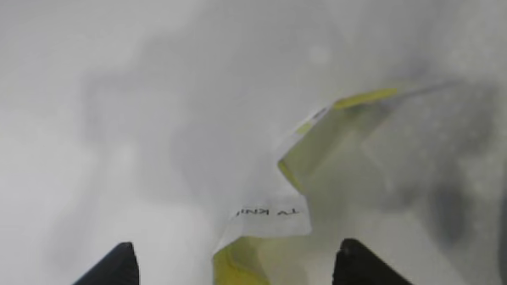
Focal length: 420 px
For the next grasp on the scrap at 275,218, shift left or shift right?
right
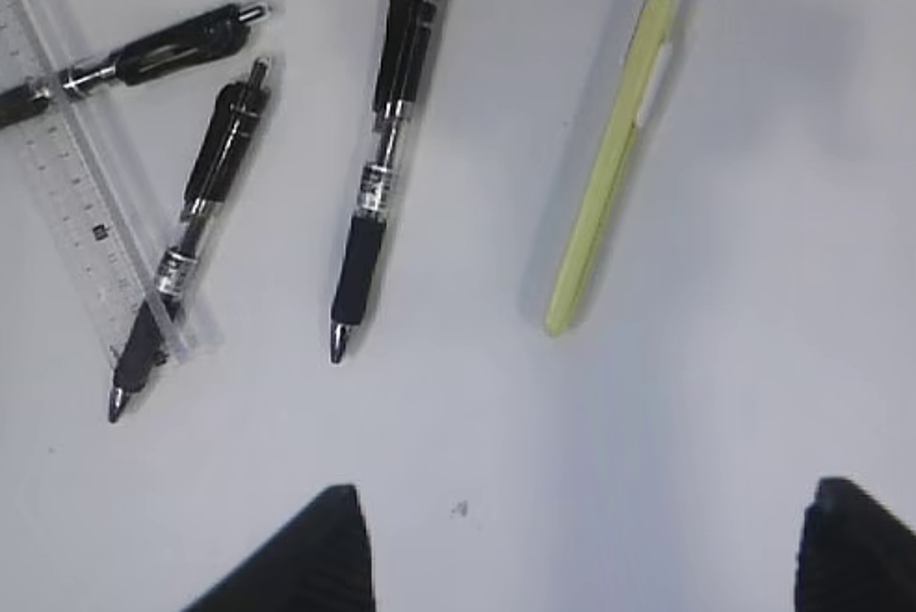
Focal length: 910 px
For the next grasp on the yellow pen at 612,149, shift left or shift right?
right
